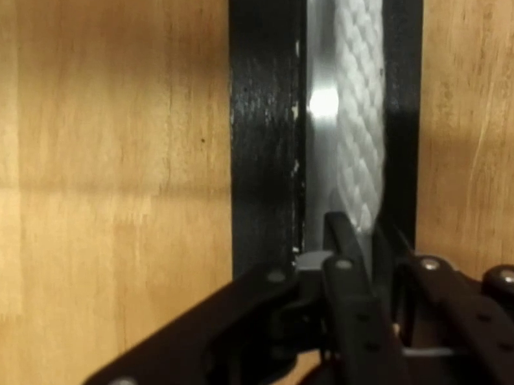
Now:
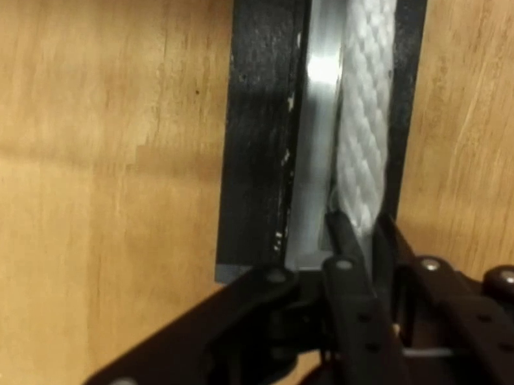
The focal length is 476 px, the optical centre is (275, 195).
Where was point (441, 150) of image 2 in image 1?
[456, 178]
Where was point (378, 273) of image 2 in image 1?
on the gripper
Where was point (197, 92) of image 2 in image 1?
[203, 140]
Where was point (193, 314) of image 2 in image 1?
on the gripper
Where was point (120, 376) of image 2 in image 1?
on the gripper
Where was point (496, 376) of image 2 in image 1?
on the gripper
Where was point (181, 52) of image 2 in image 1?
[185, 104]
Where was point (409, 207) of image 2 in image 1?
[428, 237]
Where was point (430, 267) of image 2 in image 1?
on the gripper
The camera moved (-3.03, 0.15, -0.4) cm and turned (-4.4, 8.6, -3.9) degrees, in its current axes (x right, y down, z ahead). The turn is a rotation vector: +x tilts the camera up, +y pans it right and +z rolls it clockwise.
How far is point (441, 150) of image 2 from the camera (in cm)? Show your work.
Match in image 1: (456, 178)
Lens distortion: small
With the camera's turn undone = (456, 178) rotated by (4.4, -8.6, 3.9) degrees = (381, 152)
Disparity in x = 381 − 441 = -60 px
Pixels from centre = 381 − 275 = 106 px
Depth = (focal length × move right − pixels from centre × move ahead) / disparity = (476 × (-3.03) − 106 × (-0.4)) / (-60) = (-1442.28 − (-42.4)) / (-60) = -1399.88 / (-60) = 23.3 cm
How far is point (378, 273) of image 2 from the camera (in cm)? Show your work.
Match in image 1: it moves with the camera, so can't triangulate
Depth ≈ 15.4 cm
